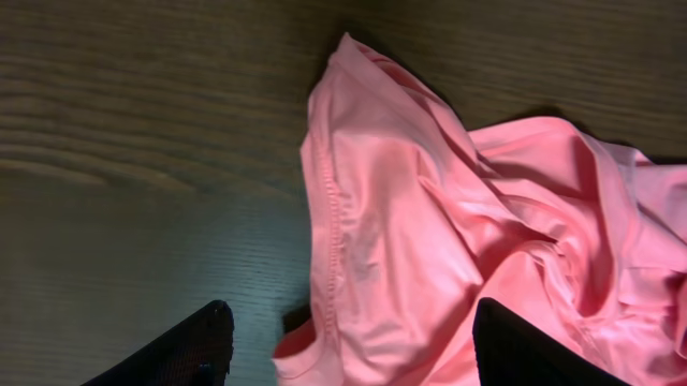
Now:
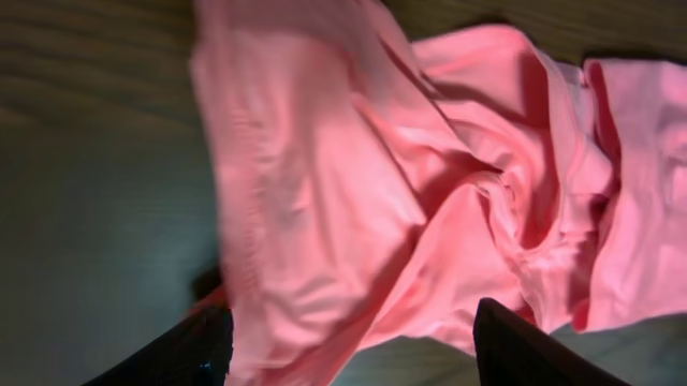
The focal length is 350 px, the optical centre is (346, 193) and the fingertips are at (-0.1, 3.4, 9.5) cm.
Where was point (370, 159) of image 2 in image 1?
[434, 225]
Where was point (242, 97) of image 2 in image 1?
[334, 175]
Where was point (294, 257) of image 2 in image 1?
[366, 303]
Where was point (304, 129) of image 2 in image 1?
[381, 200]
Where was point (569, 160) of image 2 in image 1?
[623, 234]
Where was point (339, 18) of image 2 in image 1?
[410, 116]
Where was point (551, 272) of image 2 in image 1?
[619, 344]
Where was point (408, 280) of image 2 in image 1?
[465, 335]
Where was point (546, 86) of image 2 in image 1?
[595, 167]
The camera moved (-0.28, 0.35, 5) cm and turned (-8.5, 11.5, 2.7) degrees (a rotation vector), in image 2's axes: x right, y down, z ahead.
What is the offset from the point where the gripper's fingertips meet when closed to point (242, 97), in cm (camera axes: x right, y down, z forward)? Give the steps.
Same point in image 1: (334, 175)
Lens distortion: small
Without the rotation = (334, 175) rotated by (8.5, -11.5, -2.7) degrees = (259, 123)
Parallax in y = 123 - 97 = 26 px
Pixels from centre = 123 - 193 = -70 px
Depth = (focal length · move down - pixels from centre · move ahead) / parallax = (350 · 0.35 - (-70) · 5) / 26 = (122.5 - (-350)) / 26 = 472.5 / 26 = 18.2 cm
Right of the camera = (x - centre x) · depth / focal length = (242 - 346) · 18.2 / 350 = -5.4 cm
Down from the camera = (y - centre y) · depth / focal length = (97 - 193) · 18.2 / 350 = -5.0 cm
Offset = (right, down, depth) - fingertips = (-5.4, -5.0, 18.2) - (-0.1, 3.4, 9.5) = (-5.3, -8.4, 8.7) cm
If I closed now, would that point be between the fingertips? no
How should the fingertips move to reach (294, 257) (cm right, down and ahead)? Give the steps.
Same point in image 1: (366, 303)
Lens distortion: small
Without the rotation = (366, 303) rotated by (8.5, -11.5, -2.7) degrees = (300, 249)
Parallax in y = 249 - 257 = -8 px, too small to triangulate
Depth ≈ 21.8 cm
Right of the camera = (x - centre x) · depth / focal length = (294 - 346) · 21.8 / 350 = -3.2 cm
Down from the camera = (y - centre y) · depth / focal length = (257 - 193) · 21.8 / 350 = 4.0 cm
Offset = (right, down, depth) - fingertips = (-3.2, 4.0, 21.8) - (-0.1, 3.4, 9.5) = (-3.1, 0.6, 12.3) cm
If I closed now, would that point be between the fingertips? no
